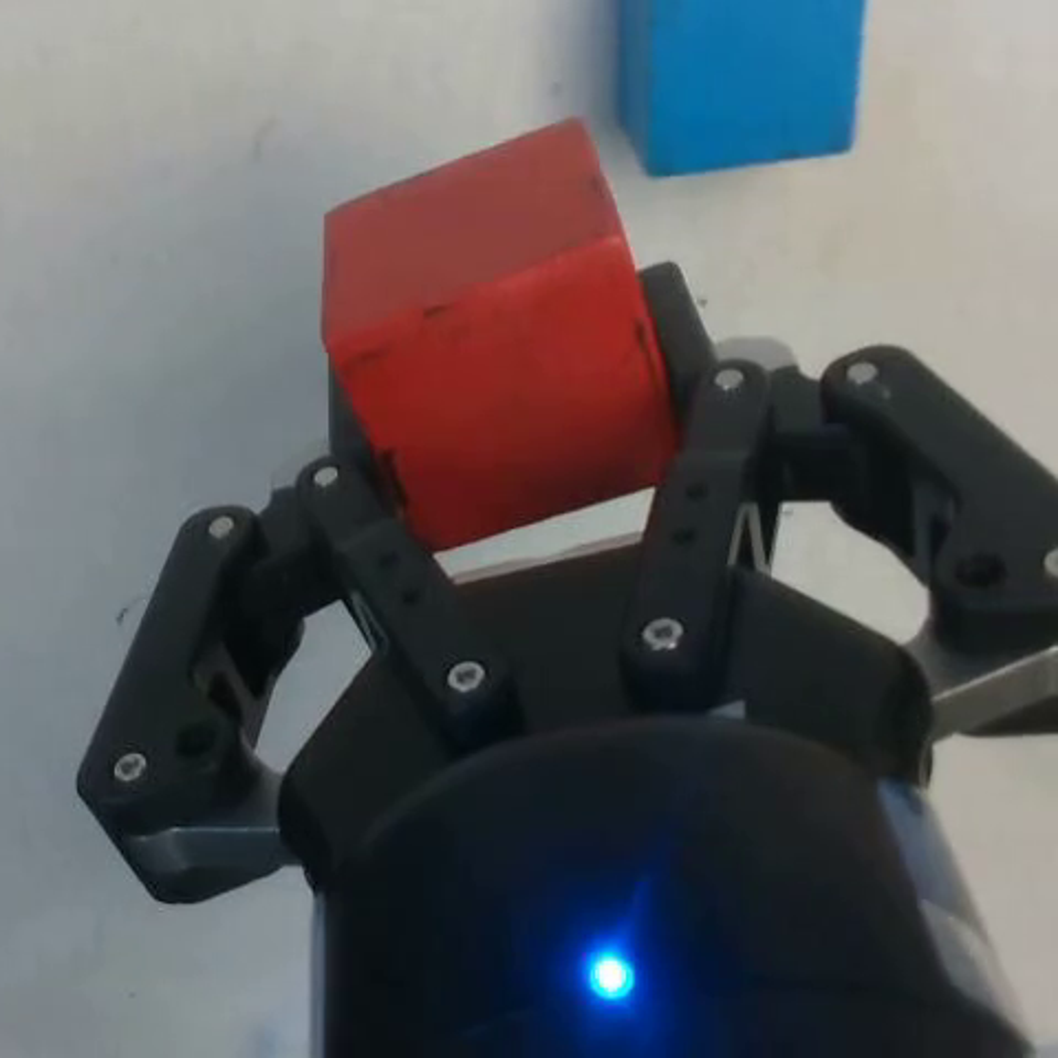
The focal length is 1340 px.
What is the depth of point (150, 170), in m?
0.381
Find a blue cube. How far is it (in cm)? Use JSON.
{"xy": [728, 82], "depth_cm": 31.3}
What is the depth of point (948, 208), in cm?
38.1
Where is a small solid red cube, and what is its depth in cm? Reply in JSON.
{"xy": [488, 325], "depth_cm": 18.7}
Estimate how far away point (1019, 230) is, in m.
0.385
